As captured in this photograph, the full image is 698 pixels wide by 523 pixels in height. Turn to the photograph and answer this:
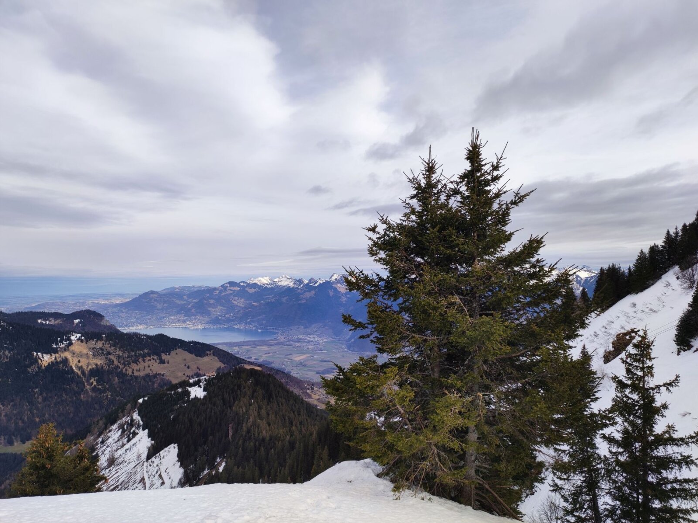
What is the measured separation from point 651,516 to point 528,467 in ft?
15.2

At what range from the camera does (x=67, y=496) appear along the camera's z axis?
1041 cm

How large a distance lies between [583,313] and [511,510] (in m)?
7.55

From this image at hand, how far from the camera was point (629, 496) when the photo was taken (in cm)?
1100

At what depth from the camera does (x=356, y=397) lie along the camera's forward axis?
10.7 m

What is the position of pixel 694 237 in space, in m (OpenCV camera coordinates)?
(65.74, -4.58, 55.17)

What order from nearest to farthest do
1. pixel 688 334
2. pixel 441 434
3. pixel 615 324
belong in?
pixel 441 434 → pixel 688 334 → pixel 615 324

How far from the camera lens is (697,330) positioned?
97.2 feet

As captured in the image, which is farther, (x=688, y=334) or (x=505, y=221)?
(x=688, y=334)

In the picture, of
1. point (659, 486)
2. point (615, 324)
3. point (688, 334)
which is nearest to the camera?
point (659, 486)

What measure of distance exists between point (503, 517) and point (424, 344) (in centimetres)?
657

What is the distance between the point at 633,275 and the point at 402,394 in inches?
3144

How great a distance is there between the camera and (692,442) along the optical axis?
10.1m

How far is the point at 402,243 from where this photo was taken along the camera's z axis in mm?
10685

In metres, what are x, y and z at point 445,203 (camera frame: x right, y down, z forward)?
(3.73, -2.22, 11.16)

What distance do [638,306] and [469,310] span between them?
6111 centimetres

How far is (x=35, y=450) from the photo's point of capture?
74.9ft

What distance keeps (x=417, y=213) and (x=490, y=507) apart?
1169 cm

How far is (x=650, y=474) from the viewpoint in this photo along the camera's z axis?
10.8m

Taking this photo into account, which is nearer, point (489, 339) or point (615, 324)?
point (489, 339)

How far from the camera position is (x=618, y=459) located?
435 inches

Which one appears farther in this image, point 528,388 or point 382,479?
point 382,479

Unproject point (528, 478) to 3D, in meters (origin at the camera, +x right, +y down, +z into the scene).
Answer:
(6.80, 8.25, 11.01)
